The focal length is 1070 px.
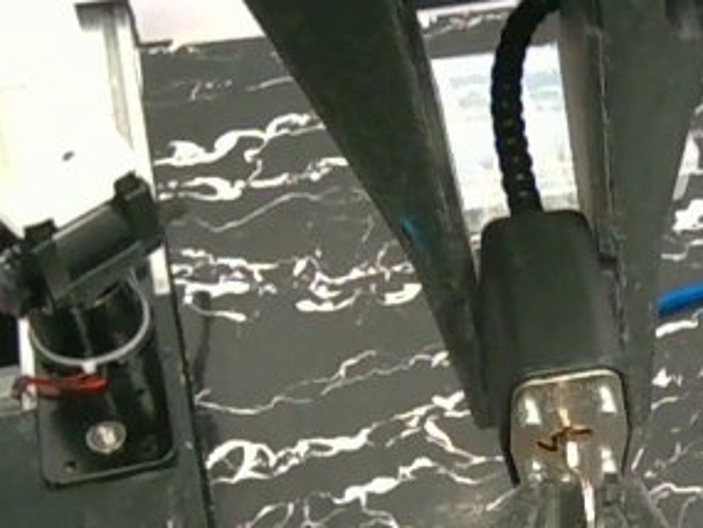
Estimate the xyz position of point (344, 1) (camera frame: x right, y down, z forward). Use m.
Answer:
(0.000, -0.032, 0.137)

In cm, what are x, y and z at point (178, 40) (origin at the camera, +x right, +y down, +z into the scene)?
(-12.7, -17.2, 90.6)

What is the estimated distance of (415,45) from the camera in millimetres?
152

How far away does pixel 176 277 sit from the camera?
71.8cm

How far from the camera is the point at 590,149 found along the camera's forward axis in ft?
0.509

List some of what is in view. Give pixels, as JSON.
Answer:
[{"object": "small silver key", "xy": [583, 519]}]

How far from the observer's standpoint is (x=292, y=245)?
730mm

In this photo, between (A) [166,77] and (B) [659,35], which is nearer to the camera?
(B) [659,35]

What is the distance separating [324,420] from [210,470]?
68 mm

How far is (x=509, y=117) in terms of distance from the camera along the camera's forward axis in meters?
0.183

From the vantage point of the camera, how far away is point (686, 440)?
2.008ft

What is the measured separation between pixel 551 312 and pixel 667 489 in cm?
48.5

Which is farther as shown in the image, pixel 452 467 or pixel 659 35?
pixel 452 467

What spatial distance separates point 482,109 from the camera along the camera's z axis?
778mm

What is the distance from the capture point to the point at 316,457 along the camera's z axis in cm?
62.1

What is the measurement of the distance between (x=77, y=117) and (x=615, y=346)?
413 mm

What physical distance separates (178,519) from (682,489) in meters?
0.281
